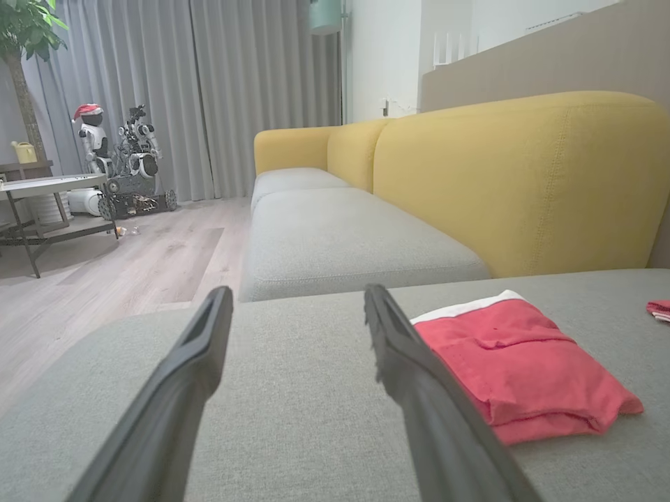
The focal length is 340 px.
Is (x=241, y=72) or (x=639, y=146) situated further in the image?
(x=241, y=72)

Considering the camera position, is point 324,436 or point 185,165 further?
point 185,165

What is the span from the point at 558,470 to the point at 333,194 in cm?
131.4

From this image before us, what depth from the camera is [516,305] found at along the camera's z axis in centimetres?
37.3

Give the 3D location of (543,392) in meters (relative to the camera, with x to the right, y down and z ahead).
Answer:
(0.166, 0.114, 0.284)

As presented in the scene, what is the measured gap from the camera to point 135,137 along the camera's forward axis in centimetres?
301.2

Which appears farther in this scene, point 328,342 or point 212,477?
point 328,342

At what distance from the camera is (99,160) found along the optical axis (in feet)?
9.967

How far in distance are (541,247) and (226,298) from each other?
0.792 metres

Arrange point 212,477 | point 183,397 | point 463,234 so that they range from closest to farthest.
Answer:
point 183,397 < point 212,477 < point 463,234

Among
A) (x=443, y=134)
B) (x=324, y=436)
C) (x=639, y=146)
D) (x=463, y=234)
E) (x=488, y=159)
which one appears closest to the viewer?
(x=324, y=436)

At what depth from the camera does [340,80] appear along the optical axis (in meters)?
3.570

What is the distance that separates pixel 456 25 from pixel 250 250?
1707 mm

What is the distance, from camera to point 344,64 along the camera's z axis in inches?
134.25

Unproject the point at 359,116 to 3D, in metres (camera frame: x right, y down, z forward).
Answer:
(0.199, -1.157, 3.032)

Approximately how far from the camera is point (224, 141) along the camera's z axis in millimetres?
3551

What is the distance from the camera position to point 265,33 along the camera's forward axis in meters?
3.347

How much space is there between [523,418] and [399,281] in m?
0.471

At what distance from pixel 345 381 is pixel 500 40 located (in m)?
1.869

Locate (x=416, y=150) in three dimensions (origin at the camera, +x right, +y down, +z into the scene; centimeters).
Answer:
(28.1, -35.0, 125.1)

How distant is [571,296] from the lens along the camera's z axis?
0.514m

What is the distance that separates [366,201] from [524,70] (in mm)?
652

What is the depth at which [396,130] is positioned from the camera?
1.485 metres
